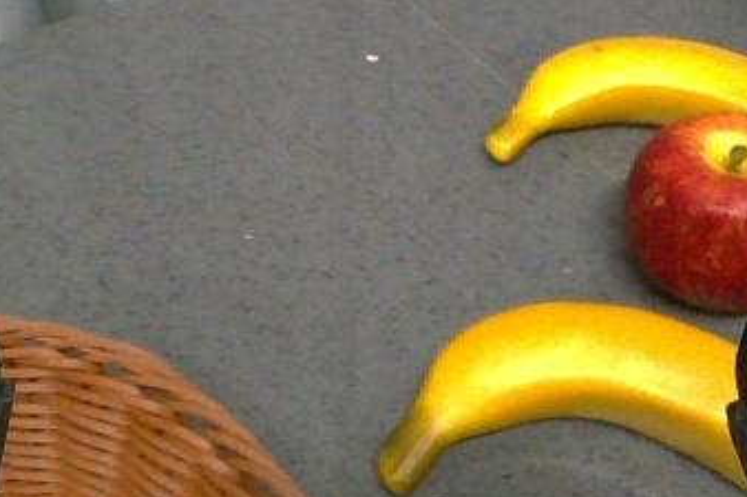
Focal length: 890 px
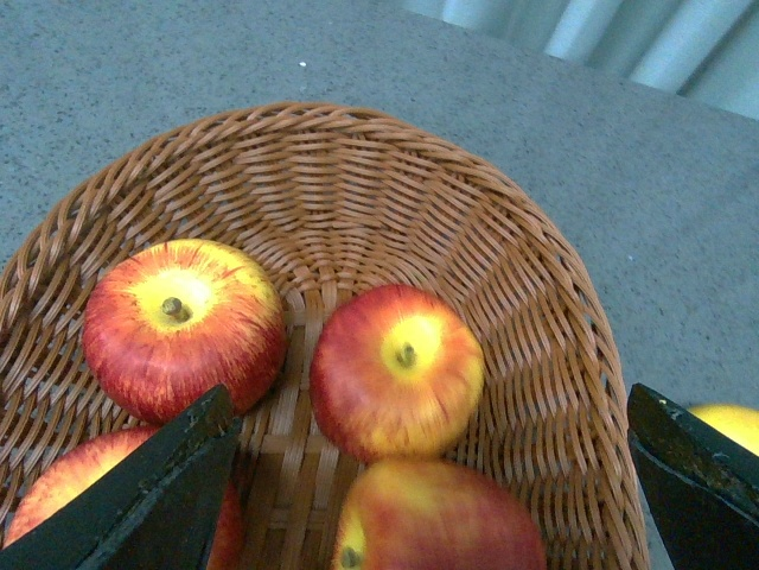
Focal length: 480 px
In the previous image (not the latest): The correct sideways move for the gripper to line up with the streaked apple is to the right.
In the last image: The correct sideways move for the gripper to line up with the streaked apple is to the left.
